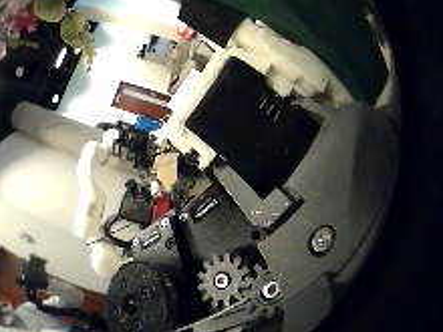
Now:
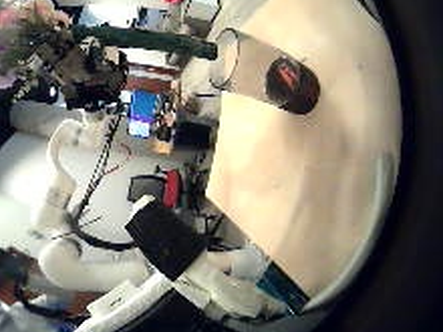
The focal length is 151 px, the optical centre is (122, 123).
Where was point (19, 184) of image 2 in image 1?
[10, 184]
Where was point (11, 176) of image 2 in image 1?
[4, 175]
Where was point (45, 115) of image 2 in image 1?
[48, 122]
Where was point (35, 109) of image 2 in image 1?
[38, 114]
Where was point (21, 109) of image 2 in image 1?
[23, 112]
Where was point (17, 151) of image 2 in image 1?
[13, 151]
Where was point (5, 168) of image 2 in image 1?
out of view
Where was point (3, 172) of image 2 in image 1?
out of view
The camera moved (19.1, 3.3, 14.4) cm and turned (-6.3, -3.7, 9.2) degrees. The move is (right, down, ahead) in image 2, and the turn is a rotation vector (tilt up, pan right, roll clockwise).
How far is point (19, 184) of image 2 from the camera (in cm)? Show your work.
In image 1: (10, 184)
Lens distortion: too large to triangulate
Depth ≈ 192.3 cm
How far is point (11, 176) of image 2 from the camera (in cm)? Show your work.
In image 1: (4, 175)
Lens distortion: too large to triangulate
Depth ≈ 200.5 cm
